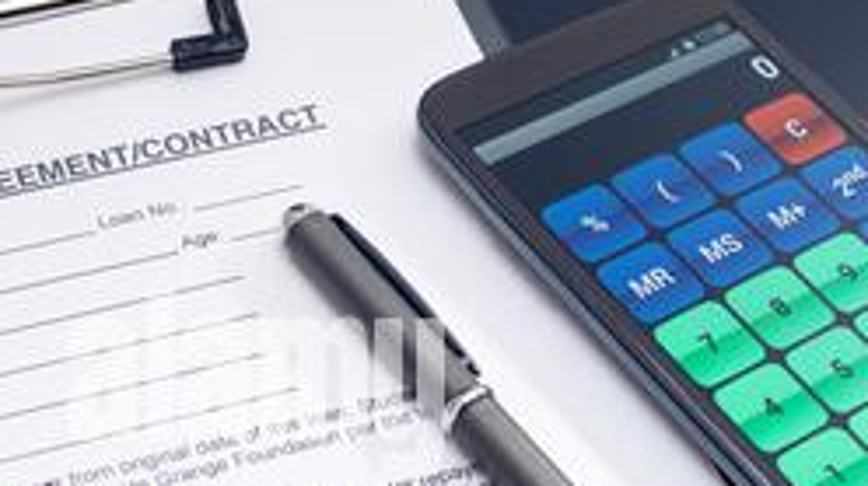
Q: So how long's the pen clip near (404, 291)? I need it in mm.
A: I'd guess 41 millimetres.
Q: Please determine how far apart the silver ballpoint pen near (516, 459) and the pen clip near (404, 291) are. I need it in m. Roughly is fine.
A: I get 0.04 metres.
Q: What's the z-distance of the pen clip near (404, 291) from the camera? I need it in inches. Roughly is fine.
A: Depth: 22 inches.
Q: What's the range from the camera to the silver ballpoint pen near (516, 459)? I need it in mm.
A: The depth is 536 millimetres.
